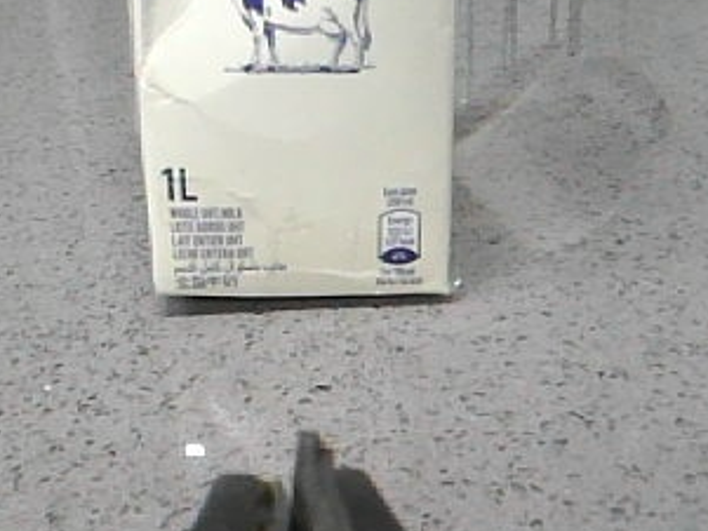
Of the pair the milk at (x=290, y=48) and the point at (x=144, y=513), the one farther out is the milk at (x=290, y=48).
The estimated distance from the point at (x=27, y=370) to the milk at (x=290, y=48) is 10 centimeters.
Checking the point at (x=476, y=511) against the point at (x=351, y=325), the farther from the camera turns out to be the point at (x=351, y=325).
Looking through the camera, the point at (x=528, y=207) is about 34 centimeters away.
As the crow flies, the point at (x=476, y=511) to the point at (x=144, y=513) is 6 centimeters.
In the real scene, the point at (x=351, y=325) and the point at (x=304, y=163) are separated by 4 centimeters, point to point.
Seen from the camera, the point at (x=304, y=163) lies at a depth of 27 centimeters.
